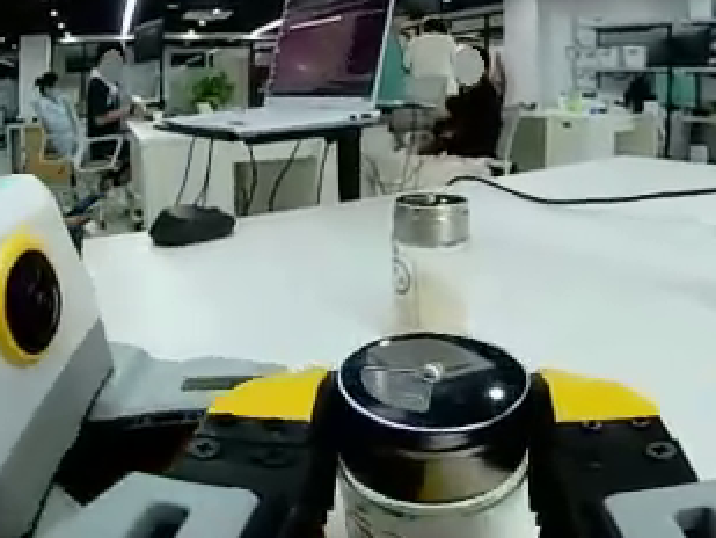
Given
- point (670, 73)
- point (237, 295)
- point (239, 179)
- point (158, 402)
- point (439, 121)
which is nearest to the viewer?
point (158, 402)

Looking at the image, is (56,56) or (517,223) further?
(56,56)

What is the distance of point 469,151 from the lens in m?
2.505

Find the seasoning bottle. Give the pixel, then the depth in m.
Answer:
(436, 509), 0.097 m

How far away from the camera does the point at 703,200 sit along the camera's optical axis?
0.598m

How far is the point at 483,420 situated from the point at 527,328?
0.769 feet

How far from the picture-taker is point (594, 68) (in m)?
4.693

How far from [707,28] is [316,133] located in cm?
369.8

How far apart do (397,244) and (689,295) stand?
235 mm

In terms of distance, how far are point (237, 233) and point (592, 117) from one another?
10.760 feet

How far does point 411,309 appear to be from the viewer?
0.944 feet

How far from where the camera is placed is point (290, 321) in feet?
1.119

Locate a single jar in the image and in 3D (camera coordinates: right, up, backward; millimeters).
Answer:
(429,260), at (40, 4, -273)

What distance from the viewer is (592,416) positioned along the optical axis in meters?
0.084

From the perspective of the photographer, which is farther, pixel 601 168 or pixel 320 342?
pixel 601 168

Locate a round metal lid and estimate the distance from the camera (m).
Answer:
[436,393], 0.104 m

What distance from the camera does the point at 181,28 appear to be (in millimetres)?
5125

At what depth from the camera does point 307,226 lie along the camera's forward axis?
57.8cm

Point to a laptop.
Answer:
(327,54)

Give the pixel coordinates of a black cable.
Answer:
(594, 200)

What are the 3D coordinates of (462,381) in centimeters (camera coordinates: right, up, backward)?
(2.2, -2.6, -10.7)

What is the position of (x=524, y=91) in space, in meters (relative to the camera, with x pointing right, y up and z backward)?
(1.883, 1.980, -5.044)
